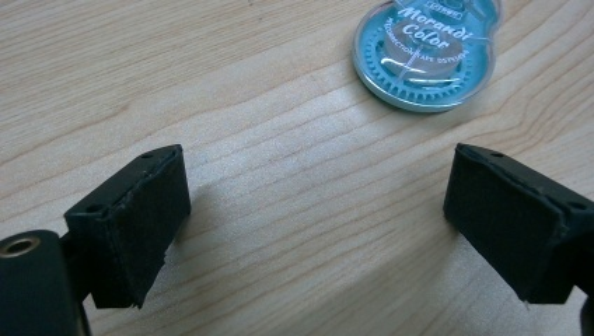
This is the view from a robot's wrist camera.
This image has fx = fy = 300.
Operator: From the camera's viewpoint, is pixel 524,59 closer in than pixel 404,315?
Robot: No.
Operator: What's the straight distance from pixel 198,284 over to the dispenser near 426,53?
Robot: Around 10.5 centimetres.
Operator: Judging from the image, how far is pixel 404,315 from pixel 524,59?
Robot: Around 11.4 centimetres.
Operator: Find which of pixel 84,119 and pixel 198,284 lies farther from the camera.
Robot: Pixel 84,119.
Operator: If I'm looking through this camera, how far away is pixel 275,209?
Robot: Around 9.6 centimetres.
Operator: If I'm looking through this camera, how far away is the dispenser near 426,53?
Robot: Around 10.4 centimetres.
